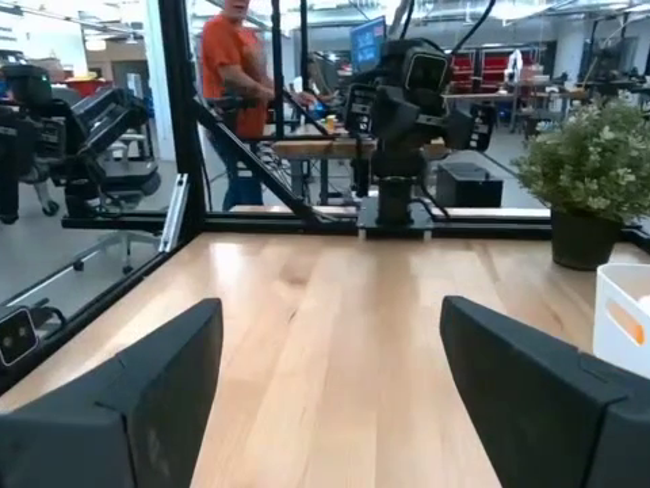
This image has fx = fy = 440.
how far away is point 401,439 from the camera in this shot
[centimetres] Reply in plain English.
The camera sees point 401,439 at a depth of 31.6 centimetres.
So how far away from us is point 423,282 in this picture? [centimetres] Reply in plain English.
From where the picture was taken, point 423,282 is about 56.5 centimetres away.
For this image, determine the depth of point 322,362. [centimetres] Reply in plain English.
The estimated depth of point 322,362 from the camera is 40.1 centimetres.
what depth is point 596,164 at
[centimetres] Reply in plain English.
Looking through the camera, point 596,164 is about 53.6 centimetres away.
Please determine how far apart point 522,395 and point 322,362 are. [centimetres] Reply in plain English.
From point 522,395 to point 322,362 it is 33.4 centimetres.
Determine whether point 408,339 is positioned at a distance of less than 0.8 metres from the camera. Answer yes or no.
Yes
